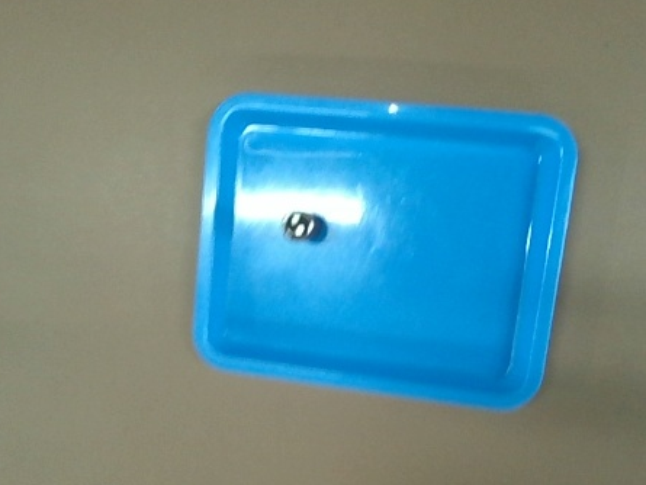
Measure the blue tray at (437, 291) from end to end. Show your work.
True size ≈ 33.5 cm
Edges: (201, 223), (561, 268)
Size in pixels = √((561 - 201)² + (268 - 223)²) = 363 px
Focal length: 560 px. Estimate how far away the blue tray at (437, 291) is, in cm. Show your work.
Distance = focal length · true size / size in pixels = 560 · 33.5 / 363 = 51.7 cm
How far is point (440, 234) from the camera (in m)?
0.535
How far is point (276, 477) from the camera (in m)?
0.589
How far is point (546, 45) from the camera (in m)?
0.502
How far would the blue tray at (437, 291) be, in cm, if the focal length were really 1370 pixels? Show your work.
Distance = focal length · true size / size in pixels = 1370 · 33.5 / 363 = 126.4 cm
